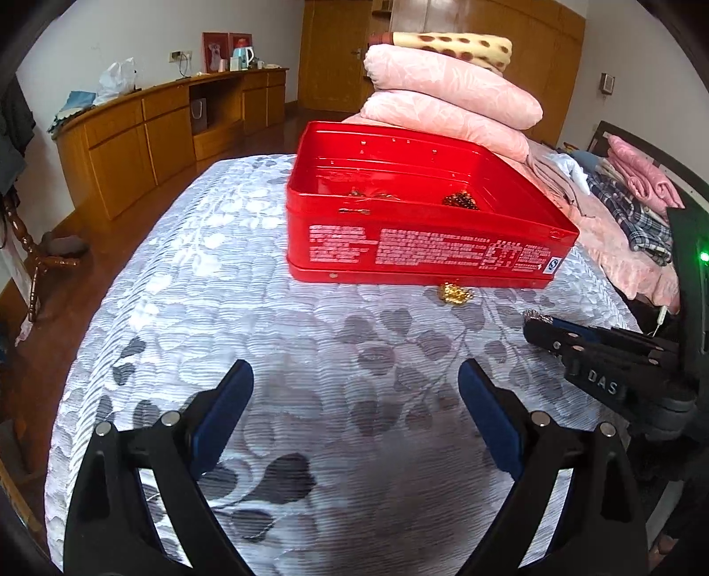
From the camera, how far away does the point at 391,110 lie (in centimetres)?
77.7

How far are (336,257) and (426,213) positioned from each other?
63 mm

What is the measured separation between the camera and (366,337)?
164mm

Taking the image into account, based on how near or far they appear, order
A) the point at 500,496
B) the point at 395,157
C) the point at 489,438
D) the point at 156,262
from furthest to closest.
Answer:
the point at 395,157, the point at 156,262, the point at 500,496, the point at 489,438

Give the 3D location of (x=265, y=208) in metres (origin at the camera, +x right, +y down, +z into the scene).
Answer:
(-0.092, -0.084, 0.257)

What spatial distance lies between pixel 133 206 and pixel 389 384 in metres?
1.599

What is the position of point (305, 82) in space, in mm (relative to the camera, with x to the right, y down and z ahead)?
(-740, -3000, 3017)

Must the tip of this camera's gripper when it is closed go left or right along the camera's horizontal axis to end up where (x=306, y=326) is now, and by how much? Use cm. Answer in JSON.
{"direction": "left", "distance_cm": 3.0}

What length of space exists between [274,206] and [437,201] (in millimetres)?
187

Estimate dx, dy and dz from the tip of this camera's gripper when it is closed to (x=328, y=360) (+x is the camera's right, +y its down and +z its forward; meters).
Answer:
(-0.016, 0.004, 0.019)

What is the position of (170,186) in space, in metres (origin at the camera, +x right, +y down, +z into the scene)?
(-1.059, -0.596, 1.207)

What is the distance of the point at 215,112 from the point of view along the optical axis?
163.3cm

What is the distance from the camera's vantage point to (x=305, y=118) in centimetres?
264.5

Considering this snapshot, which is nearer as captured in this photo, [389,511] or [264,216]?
[389,511]

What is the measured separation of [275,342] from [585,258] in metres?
0.393

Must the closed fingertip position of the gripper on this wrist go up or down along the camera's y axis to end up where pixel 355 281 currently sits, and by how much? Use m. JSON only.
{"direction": "up", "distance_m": 0.042}

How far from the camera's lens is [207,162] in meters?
1.454

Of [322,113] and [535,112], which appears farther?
[322,113]

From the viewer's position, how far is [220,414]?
77 millimetres

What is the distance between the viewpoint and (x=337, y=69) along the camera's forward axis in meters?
2.801

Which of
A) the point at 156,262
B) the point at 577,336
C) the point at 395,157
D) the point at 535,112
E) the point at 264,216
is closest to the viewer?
the point at 577,336

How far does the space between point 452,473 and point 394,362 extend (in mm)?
72

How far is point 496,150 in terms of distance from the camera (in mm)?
785

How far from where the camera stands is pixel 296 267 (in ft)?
0.598

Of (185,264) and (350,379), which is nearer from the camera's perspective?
(350,379)

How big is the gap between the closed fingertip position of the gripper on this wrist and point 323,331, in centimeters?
4.0

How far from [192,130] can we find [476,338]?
189.4 cm
